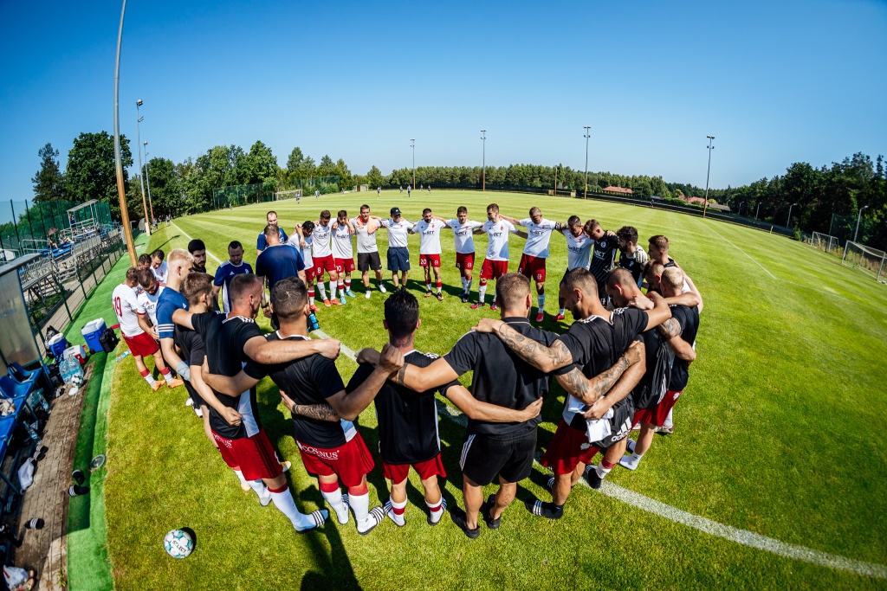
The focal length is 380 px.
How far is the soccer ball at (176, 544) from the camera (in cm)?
388.7
